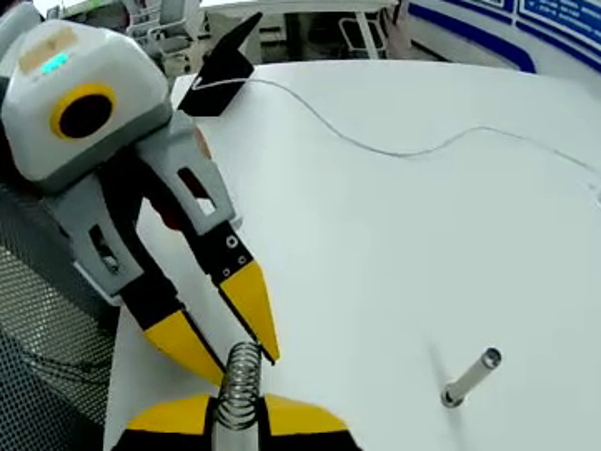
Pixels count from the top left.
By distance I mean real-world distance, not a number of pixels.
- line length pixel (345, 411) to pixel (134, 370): 6 inches
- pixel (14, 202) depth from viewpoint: 7 inches
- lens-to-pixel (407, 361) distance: 9 inches
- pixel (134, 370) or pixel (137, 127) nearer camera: pixel (137, 127)
